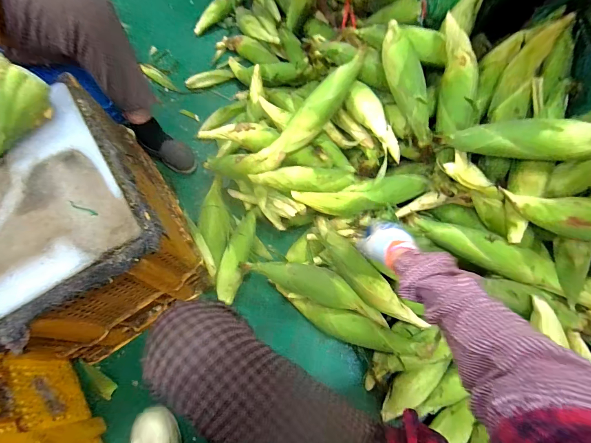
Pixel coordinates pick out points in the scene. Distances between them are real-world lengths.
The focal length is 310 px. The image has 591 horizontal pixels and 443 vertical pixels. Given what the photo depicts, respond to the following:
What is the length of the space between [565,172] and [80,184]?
98.6 cm

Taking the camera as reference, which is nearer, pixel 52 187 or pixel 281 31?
pixel 52 187

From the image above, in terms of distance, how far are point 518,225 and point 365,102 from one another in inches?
16.53

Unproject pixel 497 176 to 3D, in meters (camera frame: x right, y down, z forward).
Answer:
(0.449, -0.101, 0.694)

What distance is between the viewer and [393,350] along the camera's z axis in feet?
2.228

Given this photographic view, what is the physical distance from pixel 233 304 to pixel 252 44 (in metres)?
0.976

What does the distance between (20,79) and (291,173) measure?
1.909 feet

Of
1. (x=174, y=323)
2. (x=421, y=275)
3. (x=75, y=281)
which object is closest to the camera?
(x=174, y=323)

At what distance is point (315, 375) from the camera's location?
791 millimetres

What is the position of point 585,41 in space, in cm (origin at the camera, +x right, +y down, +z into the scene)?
(60.1, -37.4, 64.7)

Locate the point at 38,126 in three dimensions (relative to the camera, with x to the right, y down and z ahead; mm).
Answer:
(-565, -210, 683)

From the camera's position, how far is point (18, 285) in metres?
0.547

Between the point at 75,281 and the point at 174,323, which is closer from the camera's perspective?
the point at 174,323

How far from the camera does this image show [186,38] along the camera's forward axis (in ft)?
4.412

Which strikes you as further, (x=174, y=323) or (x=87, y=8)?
(x=87, y=8)

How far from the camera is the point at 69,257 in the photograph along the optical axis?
55.7cm

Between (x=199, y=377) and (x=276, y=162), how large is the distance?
1.718 ft

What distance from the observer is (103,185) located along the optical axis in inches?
24.29

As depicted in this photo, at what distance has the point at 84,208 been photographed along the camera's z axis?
1.980 ft

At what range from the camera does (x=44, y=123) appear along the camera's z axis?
2.268 ft

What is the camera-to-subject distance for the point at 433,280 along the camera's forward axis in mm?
442

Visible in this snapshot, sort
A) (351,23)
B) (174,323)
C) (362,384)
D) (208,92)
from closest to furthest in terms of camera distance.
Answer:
(174,323)
(362,384)
(351,23)
(208,92)

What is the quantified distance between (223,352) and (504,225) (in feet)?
2.076
